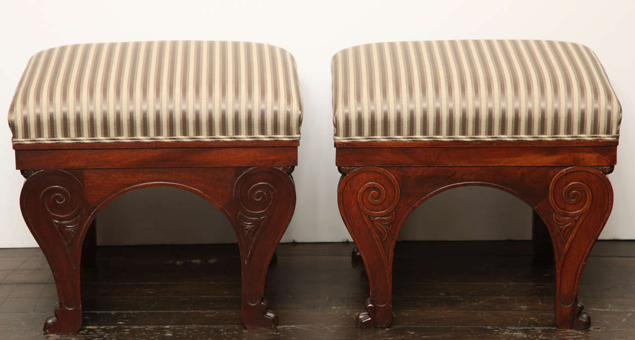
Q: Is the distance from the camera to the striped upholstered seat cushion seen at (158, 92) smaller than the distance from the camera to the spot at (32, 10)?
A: Yes
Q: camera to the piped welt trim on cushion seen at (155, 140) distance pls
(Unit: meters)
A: 1.55 metres
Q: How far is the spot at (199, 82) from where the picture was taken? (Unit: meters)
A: 1.57 metres
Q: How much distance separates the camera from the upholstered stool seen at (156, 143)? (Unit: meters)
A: 1.55 metres
